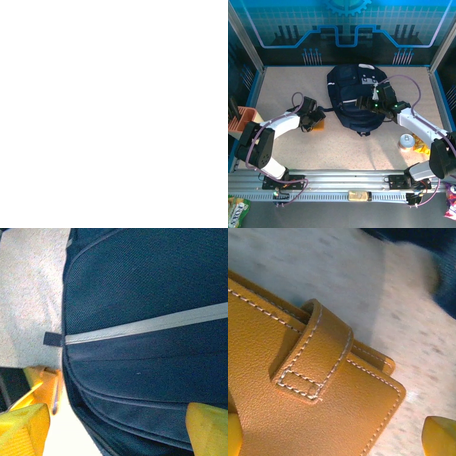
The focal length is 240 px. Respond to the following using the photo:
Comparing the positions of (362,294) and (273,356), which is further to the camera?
(362,294)

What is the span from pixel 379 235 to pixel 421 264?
0.03m

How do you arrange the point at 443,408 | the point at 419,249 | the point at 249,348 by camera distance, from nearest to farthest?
the point at 249,348
the point at 419,249
the point at 443,408

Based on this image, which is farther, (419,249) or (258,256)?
(419,249)

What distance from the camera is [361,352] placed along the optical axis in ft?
0.36

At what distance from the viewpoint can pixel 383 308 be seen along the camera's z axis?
0.12 m

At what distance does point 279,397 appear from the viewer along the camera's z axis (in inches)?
3.54

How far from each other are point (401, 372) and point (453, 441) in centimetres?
6.8

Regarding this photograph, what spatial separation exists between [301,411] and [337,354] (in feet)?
0.09

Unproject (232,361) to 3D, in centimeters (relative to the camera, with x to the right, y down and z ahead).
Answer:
(-3.8, 0.7, 8.0)

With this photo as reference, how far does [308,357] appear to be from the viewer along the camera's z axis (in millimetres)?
88

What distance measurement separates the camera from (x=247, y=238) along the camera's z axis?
0.09 meters

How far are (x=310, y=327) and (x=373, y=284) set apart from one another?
0.05 meters

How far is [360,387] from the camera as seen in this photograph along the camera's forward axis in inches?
4.10

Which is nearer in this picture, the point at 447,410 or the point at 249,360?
the point at 249,360

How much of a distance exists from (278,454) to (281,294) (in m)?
0.07

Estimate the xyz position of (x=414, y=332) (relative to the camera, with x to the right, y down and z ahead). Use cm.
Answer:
(4.1, -0.6, 13.6)

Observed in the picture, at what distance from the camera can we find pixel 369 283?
0.12 metres

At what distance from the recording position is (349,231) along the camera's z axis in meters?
0.10

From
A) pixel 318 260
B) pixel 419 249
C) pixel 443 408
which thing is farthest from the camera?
pixel 443 408

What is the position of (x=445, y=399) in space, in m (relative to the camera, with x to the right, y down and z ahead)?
(0.069, 0.038, 0.163)

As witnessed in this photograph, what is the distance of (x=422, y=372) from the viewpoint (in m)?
0.15

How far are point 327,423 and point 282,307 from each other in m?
0.05
